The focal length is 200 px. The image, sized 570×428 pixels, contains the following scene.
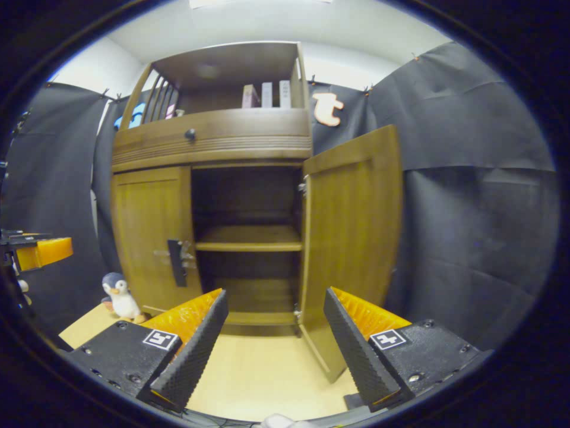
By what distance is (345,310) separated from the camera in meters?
0.109

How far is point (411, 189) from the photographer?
30.22 inches

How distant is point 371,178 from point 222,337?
68.1 centimetres

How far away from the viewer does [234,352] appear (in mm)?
422

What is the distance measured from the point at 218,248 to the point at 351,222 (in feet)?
1.120

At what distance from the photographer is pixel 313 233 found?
39.9 cm

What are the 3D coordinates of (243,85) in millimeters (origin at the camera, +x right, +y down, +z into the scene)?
(-201, -751, 737)

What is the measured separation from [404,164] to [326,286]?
0.837m

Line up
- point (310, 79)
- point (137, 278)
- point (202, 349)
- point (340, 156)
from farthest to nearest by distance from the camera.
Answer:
1. point (310, 79)
2. point (137, 278)
3. point (340, 156)
4. point (202, 349)

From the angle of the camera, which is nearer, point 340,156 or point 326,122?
point 340,156

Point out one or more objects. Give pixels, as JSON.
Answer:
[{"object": "toy penguin", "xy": [119, 296]}]

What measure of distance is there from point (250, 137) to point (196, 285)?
1.530 feet

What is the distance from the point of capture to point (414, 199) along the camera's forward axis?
0.748 m

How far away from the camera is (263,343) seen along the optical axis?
48.1cm

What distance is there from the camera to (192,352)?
0.061 metres

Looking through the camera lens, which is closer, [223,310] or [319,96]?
[223,310]

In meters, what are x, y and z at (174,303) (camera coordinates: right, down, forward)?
(-0.343, 0.317, 0.454)

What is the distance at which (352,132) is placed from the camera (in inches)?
40.21
